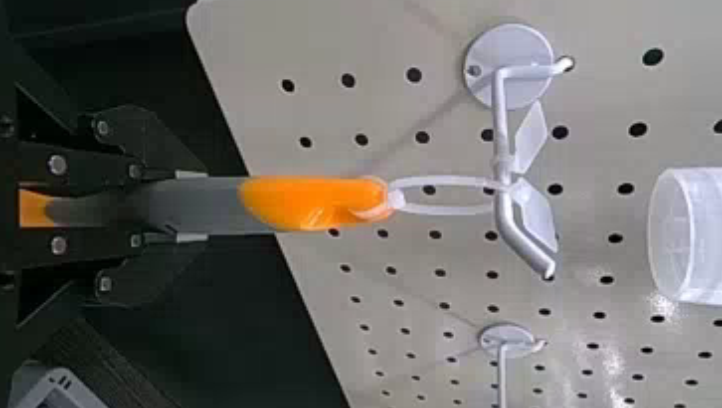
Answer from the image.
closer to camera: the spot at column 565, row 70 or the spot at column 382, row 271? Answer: The spot at column 565, row 70.
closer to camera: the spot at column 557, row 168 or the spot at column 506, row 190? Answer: The spot at column 506, row 190.
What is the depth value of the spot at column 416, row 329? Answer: 27.9 cm.
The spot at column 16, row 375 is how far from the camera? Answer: 24.2 cm.
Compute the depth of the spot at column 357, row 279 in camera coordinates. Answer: 26.4 cm.
